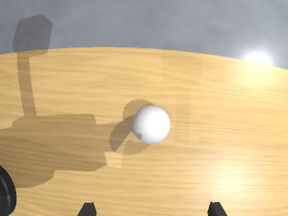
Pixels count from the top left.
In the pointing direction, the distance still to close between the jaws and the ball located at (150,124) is 10.5 centimeters.
